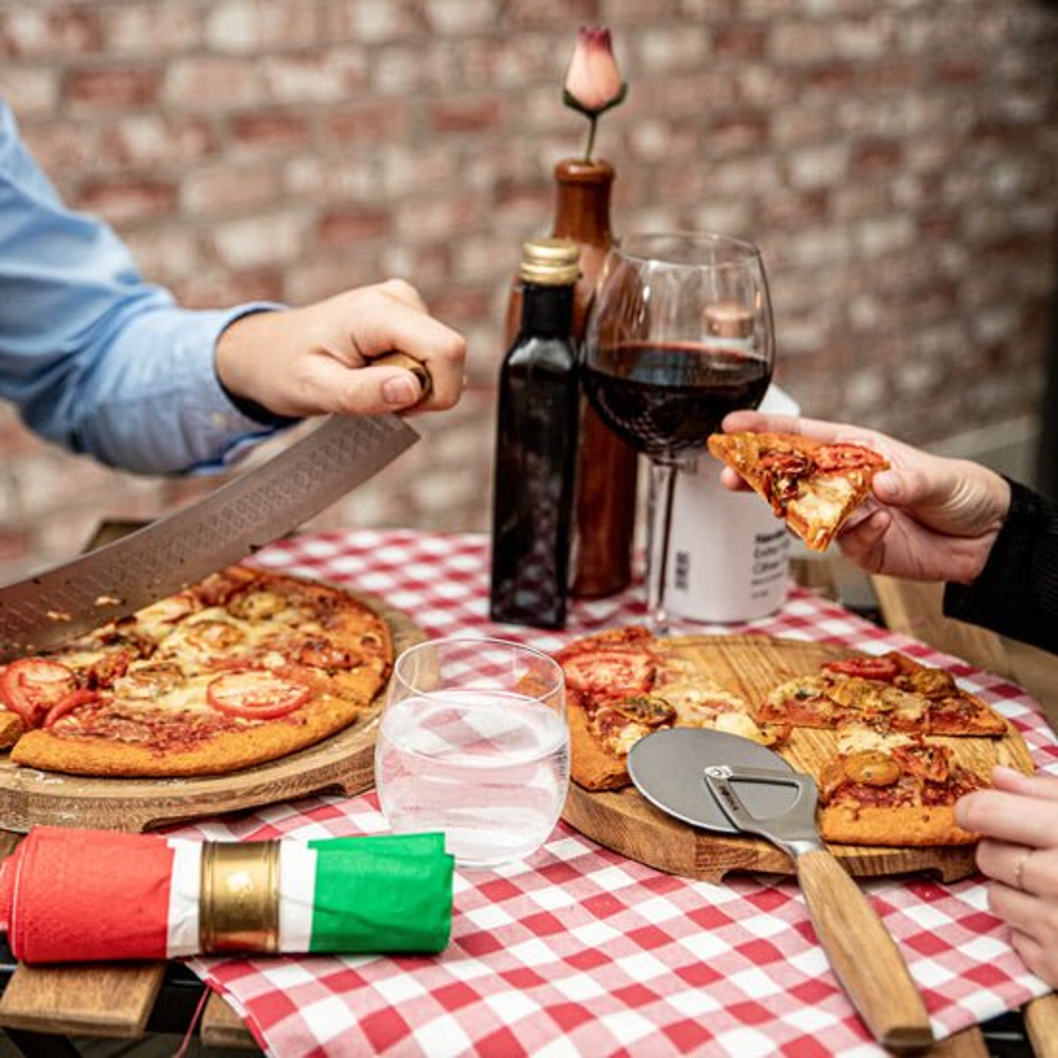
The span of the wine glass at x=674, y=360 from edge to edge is 0.10 m.
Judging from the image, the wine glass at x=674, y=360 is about 0.22 m long.
